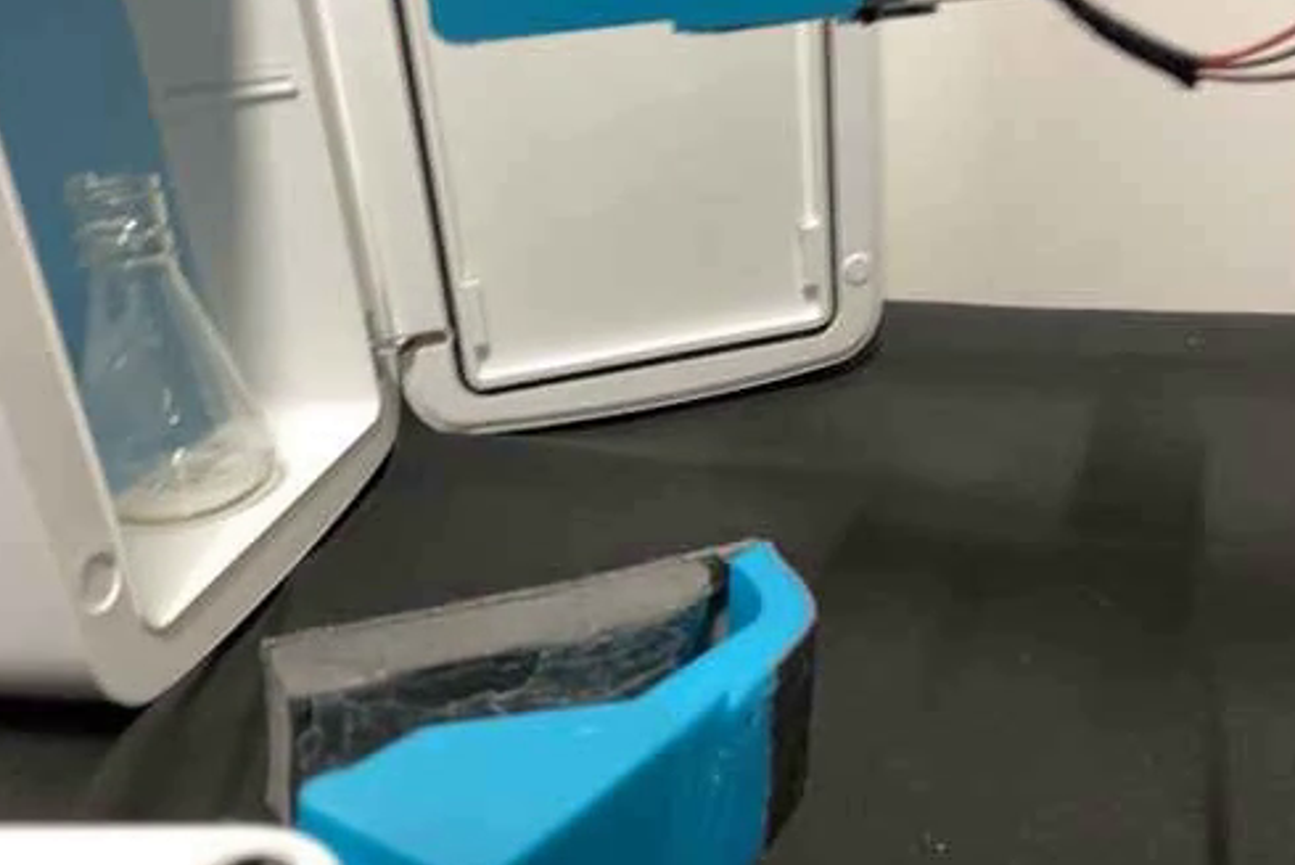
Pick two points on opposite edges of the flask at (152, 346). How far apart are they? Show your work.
Physical span ≈ 14.5 cm
Edge pixels: (98, 173), (205, 513)
Span in the image = √((205 - 98)² + (513 - 173)²) = 356 px
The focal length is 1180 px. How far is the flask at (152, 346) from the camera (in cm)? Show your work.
Distance = focal length · physical span / span in the image = 1180 · 14.5 / 356 = 48.1 cm
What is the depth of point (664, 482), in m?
0.547
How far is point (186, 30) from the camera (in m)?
0.536
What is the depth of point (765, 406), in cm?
62.1
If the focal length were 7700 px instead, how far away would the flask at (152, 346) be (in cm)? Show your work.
Distance = focal length · physical span / span in the image = 7700 · 14.5 / 356 = 313.6 cm
